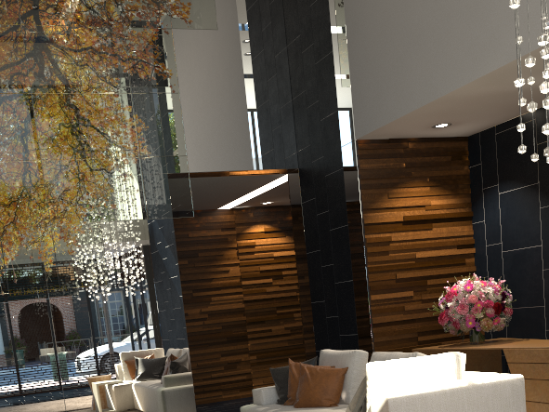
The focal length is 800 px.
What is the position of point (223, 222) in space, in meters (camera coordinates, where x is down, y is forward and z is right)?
(0.25, 12.23, -0.75)

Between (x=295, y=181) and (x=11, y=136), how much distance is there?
11.0ft

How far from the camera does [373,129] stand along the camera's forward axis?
797cm

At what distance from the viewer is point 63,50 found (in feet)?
25.7

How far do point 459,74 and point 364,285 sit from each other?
232cm

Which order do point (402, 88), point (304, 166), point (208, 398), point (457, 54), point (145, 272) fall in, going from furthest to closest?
point (208, 398), point (304, 166), point (145, 272), point (402, 88), point (457, 54)

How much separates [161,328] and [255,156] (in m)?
2.18

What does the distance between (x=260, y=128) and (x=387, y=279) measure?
7.69 ft

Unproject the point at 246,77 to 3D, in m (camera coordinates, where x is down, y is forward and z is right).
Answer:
(-1.32, 9.47, -0.30)

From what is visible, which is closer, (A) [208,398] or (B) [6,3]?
(B) [6,3]

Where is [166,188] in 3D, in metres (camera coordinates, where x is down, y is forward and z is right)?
(-0.15, 7.97, -1.02)

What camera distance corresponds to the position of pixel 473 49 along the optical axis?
659 cm

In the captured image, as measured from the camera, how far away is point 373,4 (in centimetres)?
794

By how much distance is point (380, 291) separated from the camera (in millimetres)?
8178

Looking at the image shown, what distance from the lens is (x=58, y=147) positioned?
7.65 metres

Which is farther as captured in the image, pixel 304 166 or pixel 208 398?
pixel 208 398

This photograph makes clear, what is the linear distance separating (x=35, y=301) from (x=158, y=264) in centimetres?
135

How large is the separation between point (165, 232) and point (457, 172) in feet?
10.2

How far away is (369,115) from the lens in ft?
26.4

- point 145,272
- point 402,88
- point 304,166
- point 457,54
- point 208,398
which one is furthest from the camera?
point 208,398

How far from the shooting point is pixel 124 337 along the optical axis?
8.49m

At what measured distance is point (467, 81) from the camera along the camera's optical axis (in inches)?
262

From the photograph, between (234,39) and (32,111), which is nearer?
(32,111)
